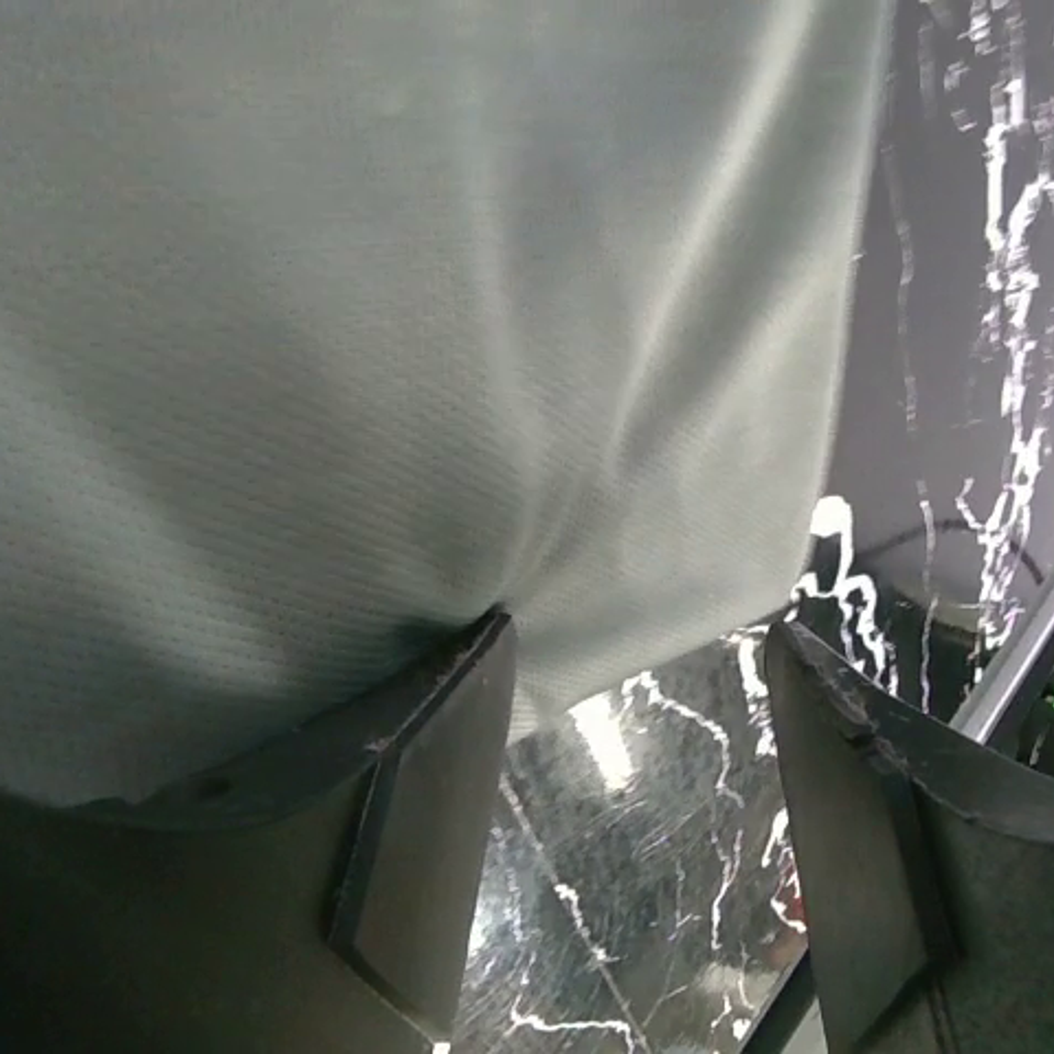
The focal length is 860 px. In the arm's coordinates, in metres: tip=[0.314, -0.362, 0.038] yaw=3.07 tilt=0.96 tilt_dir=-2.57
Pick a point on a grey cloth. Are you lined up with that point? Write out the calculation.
Grey cloth: at (376, 319)
Going straight down, the gripper lands at: (577, 621)
Error right in the image ~ -0.039 m
Error up in the image ~ 0.058 m
Image right, in the arm's axes = (cos(yaw), sin(yaw)) = (cos(3.07), sin(3.07)) = (-0.997, 0.072)
Image up, in the arm's axes = (-sin(yaw), cos(yaw)) = (-0.072, -0.997)
Move = error right * image right + error up * image up = -0.039 * (-0.997, 0.072) + 0.058 * (-0.072, -0.997) = (0.035, -0.061) m
Target = tip + move = (0.314, -0.362) + (0.035, -0.061) = (0.349, -0.423) m
Distance to move = sqrt(0.035**2 + (-0.061)**2) = 0.070 m
Lined up (within 0.02 m)? 0.070 >= 0.02, so no
